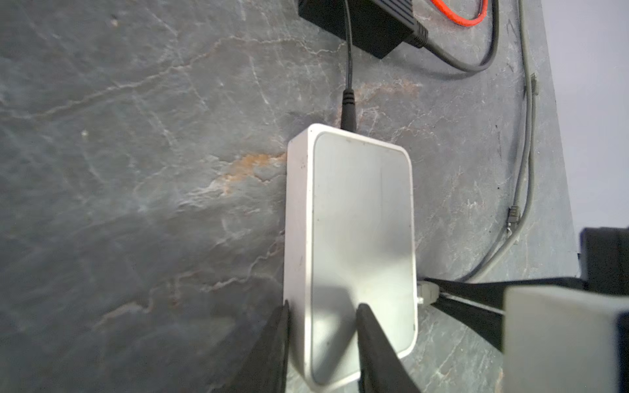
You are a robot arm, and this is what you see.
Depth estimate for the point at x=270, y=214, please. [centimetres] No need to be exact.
11 centimetres
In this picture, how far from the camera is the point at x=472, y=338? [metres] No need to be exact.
0.20 metres
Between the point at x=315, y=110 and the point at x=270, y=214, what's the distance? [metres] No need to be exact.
0.06 metres
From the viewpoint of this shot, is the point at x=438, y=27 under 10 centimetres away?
no
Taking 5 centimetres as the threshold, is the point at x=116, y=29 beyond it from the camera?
yes
